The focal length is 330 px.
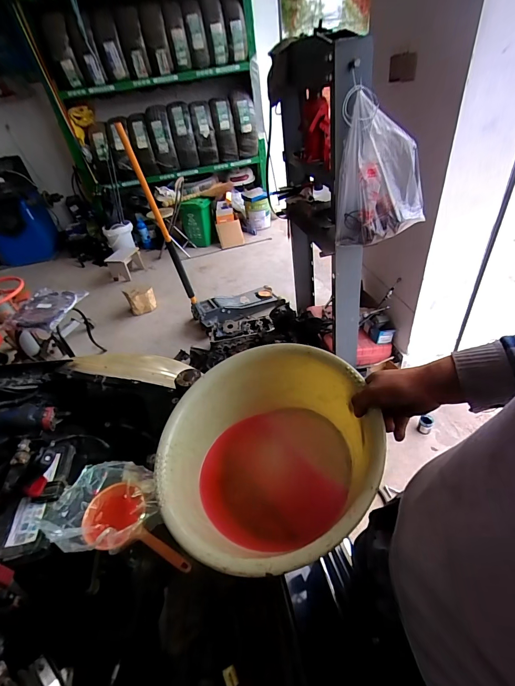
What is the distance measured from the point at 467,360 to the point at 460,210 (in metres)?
1.292

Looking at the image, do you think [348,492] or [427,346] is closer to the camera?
[348,492]

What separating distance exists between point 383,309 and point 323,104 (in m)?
0.958

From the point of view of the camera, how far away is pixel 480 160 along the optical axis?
50.62 inches

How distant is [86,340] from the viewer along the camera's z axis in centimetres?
227.0

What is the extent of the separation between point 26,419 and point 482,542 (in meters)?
0.840

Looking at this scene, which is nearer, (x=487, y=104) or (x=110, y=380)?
(x=110, y=380)

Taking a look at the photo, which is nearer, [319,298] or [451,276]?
[451,276]

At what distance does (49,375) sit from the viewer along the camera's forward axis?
86.9cm

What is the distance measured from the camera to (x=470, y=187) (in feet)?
4.442

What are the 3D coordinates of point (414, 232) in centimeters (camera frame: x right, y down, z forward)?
(71.8, -50.2, 152.6)

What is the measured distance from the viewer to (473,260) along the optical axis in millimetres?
1573

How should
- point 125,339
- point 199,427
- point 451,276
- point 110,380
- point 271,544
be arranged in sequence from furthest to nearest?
point 125,339 → point 451,276 → point 110,380 → point 199,427 → point 271,544

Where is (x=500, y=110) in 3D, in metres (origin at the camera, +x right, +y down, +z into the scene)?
(0.843, -0.810, 1.163)

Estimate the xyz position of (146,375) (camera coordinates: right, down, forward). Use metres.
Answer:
(-0.277, 0.080, 0.834)

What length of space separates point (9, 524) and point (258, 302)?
194.8 cm

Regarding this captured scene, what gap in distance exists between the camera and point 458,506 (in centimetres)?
29.3

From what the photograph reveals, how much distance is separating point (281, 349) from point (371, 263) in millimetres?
1397

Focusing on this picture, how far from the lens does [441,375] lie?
1.439ft

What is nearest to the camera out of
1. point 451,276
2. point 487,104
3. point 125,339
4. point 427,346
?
point 487,104

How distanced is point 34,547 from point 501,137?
1835 mm

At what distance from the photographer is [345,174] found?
1.171m

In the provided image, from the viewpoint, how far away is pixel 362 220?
1223 mm
